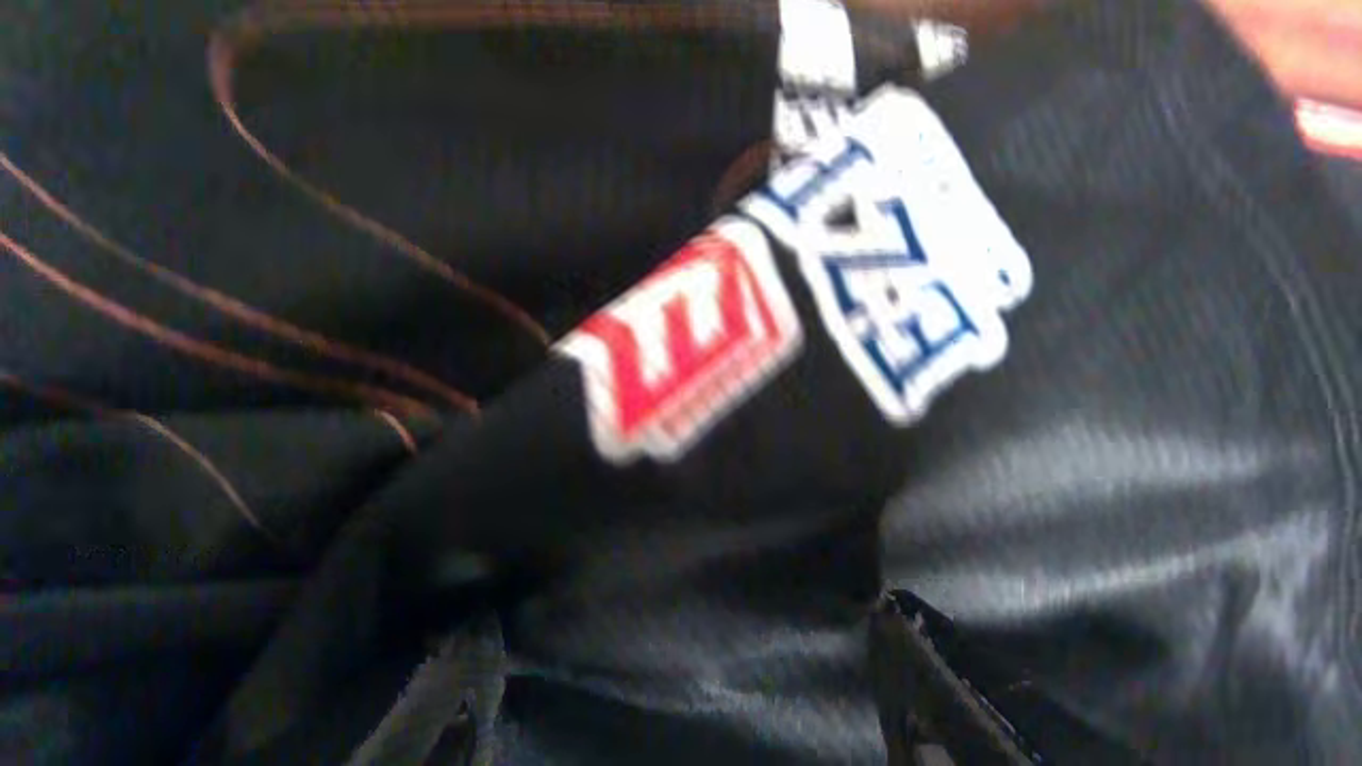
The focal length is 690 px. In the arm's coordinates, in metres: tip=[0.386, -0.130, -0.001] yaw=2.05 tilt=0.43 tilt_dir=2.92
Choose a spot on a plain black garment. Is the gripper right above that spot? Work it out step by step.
Plain black garment: pixel (252, 556)
Where the gripper would land: (673, 621)
Gap right in the image ≈ -0.054 m
Gap up in the image ≈ 0.012 m
Image right, in the arm's axes = (cos(yaw), sin(yaw)) = (cos(2.05), sin(2.05)) = (-0.461, 0.887)
Image up, in the arm's axes = (-sin(yaw), cos(yaw)) = (-0.887, -0.461)
Move = gap right · image right + gap up · image up = -0.054 · (-0.461, 0.887) + 0.012 · (-0.887, -0.461) = (0.014, -0.053) m
Target = tip + move = (0.386, -0.130) + (0.014, -0.053) = (0.400, -0.183) m
Length of the move = √(0.014² + (-0.053)²) = 0.055 m
Lined up (within 0.02 m)? 0.055 ≥ 0.02, so no
